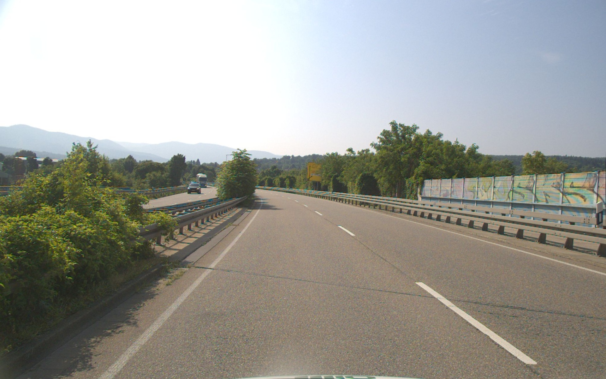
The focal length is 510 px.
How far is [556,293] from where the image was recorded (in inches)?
295

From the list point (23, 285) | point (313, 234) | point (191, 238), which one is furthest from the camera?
point (313, 234)

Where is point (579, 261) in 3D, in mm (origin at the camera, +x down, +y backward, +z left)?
(1493, -10574, -5644)

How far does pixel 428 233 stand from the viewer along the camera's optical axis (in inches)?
668

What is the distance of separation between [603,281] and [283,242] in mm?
7892

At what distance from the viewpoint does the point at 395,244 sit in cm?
1370

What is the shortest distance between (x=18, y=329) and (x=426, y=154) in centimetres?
4067

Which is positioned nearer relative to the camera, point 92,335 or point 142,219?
point 92,335

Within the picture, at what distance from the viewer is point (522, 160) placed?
73008mm

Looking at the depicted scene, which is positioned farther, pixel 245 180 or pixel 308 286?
pixel 245 180

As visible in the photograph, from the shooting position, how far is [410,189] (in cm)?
3924

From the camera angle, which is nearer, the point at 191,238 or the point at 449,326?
the point at 449,326

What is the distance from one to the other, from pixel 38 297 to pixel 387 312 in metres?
3.94

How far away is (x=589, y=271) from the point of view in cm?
945

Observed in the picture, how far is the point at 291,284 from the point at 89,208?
10.4 feet

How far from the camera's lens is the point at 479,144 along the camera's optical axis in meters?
41.2

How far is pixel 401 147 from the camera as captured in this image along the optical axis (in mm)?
43289

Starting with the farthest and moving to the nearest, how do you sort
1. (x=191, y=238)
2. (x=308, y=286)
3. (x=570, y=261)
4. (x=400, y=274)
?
(x=191, y=238) > (x=570, y=261) > (x=400, y=274) > (x=308, y=286)

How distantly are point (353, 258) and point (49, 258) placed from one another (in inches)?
274

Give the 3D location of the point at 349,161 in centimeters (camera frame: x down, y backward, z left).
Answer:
(-333, -7135, -580)

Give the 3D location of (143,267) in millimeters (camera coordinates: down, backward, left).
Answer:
(1253, -8296, 2679)

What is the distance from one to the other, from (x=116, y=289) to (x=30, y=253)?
6.46 ft

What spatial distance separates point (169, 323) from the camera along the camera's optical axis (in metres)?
5.74
